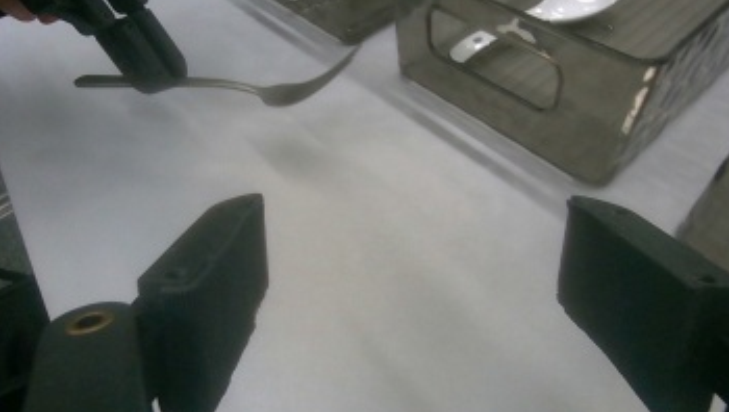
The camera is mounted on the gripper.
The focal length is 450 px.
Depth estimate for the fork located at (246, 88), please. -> In this image, the depth of the fork located at (246, 88) is roughly 28.5 centimeters.
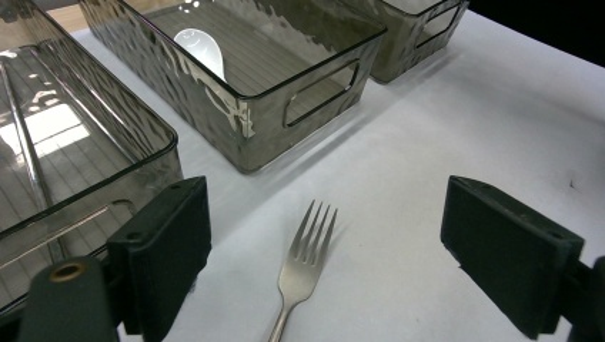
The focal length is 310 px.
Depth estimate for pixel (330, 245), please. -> In this image, the depth of pixel (330, 245) is roughly 21.1 centimeters.
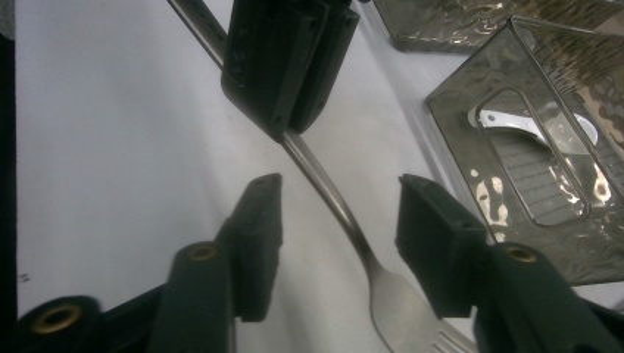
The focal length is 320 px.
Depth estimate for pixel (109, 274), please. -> In this image, the depth of pixel (109, 274) is roughly 12.2 centimeters.
